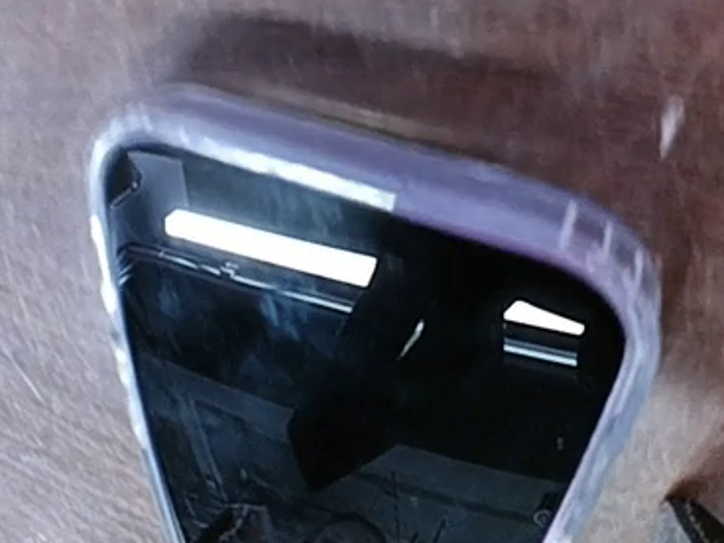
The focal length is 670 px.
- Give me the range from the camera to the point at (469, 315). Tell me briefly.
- Approximately 2.9 inches.
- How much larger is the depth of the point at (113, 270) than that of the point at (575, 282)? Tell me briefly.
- By about 1.2 inches.
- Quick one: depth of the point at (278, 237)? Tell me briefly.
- 3.1 inches from the camera.
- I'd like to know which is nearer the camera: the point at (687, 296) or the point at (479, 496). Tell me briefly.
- I'd say the point at (687, 296).
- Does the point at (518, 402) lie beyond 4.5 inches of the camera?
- no
